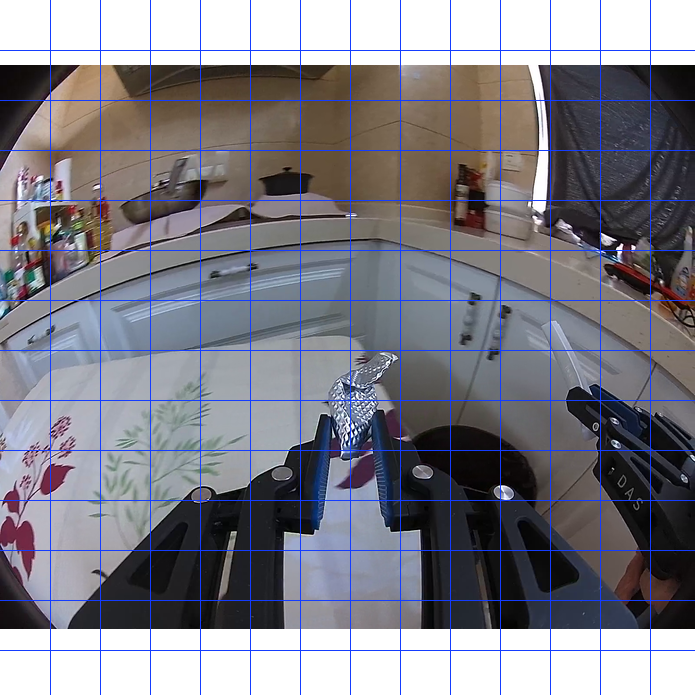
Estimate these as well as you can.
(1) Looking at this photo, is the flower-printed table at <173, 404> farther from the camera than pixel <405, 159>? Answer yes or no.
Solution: No.
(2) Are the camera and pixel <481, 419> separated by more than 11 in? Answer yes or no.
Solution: Yes.
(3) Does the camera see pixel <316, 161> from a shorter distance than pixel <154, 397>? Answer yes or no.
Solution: No.
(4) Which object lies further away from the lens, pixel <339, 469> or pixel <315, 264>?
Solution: Pixel <315, 264>.
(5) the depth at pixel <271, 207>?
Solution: ~26 in.
